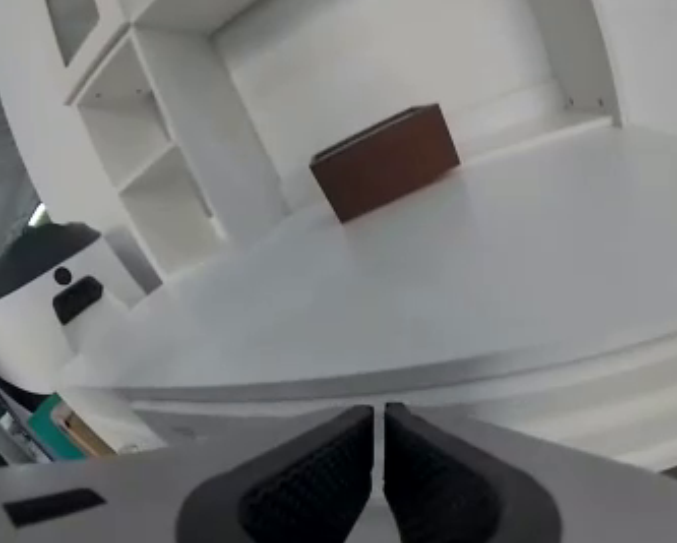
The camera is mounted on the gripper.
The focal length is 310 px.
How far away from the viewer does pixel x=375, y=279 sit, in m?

That's 0.242m.

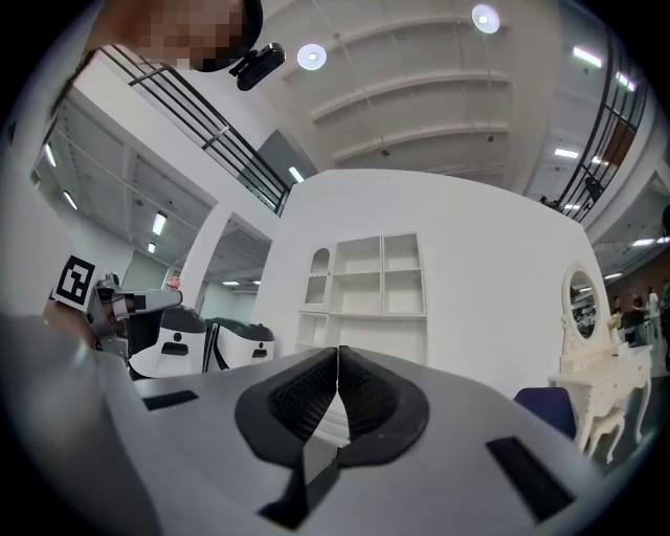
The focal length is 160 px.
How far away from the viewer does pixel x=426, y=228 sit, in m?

That's 1.327m.

